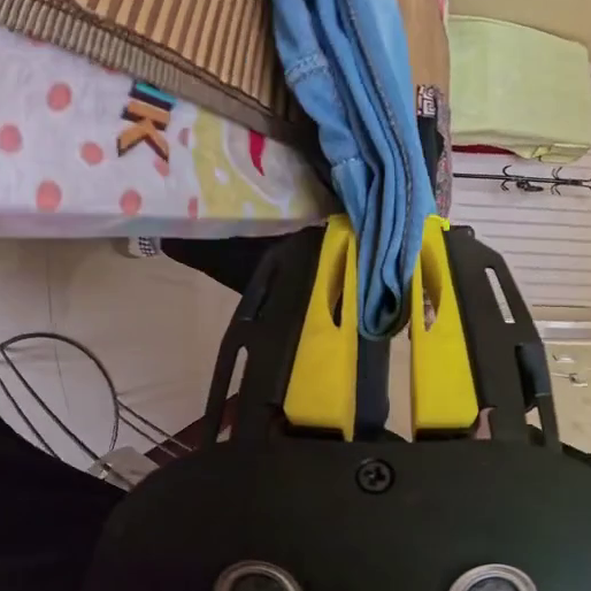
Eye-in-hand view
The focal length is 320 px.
How much distance separates the camera from point x=546, y=267? Report lengths in meters.
2.4 metres
Identify whichever of point x=499, y=74 and point x=182, y=40 lies farther from the camera.
point x=499, y=74
Which is closest to the camera between point x=560, y=236 and point x=535, y=45?
point x=535, y=45
